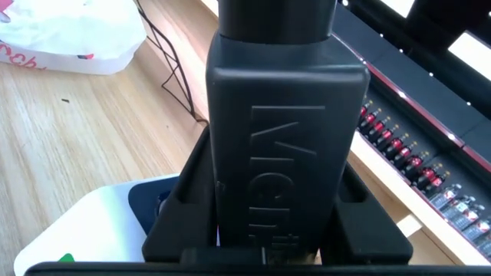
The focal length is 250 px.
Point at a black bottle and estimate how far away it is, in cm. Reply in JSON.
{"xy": [288, 79], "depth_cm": 5.4}
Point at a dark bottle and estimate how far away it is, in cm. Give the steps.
Pixel: (426, 176)
Edges: (415, 186), (438, 163)
Span in pixels = sqrt((438 - 415)^2 + (186 - 163)^2) = 33 px
Physical span: about 22.2 cm
Distance = focal length * physical span / span in pixels = 250 * 22.2 / 33 = 168.2 cm
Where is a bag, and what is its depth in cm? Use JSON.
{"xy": [72, 35], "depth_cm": 21.2}
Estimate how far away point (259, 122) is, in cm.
6.0
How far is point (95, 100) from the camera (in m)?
0.267
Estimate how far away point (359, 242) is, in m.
0.067
